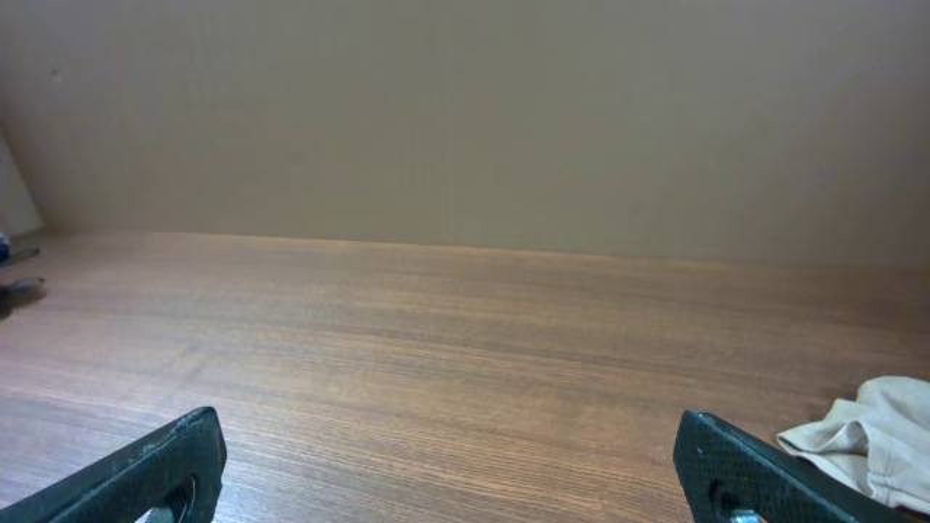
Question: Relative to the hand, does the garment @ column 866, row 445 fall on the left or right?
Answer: Right!

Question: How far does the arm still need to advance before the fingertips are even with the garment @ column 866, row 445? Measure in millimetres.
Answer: About 143 mm, forward only.

